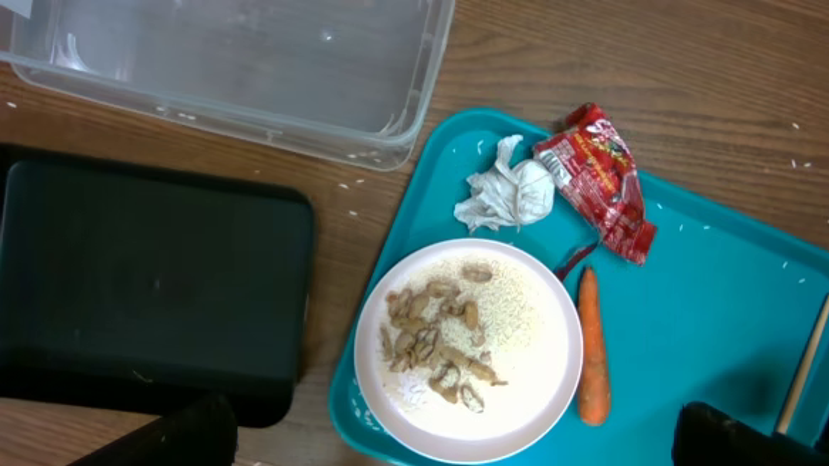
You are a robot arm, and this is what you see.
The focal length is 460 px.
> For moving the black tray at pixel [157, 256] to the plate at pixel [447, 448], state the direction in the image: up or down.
Down.
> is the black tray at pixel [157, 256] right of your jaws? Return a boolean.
False
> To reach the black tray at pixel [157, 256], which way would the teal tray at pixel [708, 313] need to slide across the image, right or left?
Left.
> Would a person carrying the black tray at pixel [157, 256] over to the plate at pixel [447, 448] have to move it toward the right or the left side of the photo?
Right.
